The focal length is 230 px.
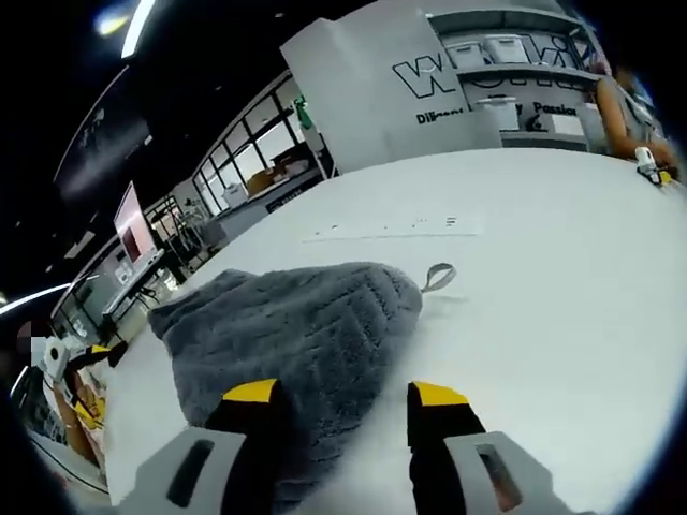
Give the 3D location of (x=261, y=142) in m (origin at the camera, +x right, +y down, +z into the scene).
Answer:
(-1.632, -2.571, 3.629)

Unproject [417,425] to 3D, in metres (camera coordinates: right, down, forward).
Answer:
(0.029, 0.060, 0.072)

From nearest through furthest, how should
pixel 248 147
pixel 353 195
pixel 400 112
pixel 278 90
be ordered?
pixel 353 195, pixel 400 112, pixel 278 90, pixel 248 147

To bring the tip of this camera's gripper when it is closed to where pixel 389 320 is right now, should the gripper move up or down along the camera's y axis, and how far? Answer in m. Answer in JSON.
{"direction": "up", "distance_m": 0.029}

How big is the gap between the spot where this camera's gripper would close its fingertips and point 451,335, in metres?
0.066

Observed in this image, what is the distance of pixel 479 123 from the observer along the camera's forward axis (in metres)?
1.139

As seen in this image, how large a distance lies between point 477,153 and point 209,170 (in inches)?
246.16

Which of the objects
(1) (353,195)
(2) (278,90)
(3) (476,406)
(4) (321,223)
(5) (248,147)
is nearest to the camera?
(3) (476,406)

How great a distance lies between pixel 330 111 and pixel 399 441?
118.58 inches

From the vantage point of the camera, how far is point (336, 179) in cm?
89.1

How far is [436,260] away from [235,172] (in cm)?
547.9

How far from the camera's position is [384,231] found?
1.028 feet

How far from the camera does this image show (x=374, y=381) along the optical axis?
0.365 ft

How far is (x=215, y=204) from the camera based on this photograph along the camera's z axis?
5.316 metres

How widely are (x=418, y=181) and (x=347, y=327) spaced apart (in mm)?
442

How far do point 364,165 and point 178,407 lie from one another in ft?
9.274

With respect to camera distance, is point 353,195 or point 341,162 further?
point 341,162

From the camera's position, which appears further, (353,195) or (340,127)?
(340,127)

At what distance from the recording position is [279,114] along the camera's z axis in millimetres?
3095

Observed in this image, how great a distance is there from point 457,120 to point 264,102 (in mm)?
3464

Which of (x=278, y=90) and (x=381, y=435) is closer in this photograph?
(x=381, y=435)

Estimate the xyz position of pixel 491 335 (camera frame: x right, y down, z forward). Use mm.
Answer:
(99, 41, 126)

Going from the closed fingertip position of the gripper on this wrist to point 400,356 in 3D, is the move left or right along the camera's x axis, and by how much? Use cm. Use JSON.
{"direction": "right", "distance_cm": 2.7}

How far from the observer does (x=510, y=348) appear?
0.365 ft

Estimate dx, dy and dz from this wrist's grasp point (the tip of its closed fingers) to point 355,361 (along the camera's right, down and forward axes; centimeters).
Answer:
(-0.6, -1.0, -1.5)

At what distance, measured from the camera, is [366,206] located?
0.436 meters

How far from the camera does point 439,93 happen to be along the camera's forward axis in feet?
5.580
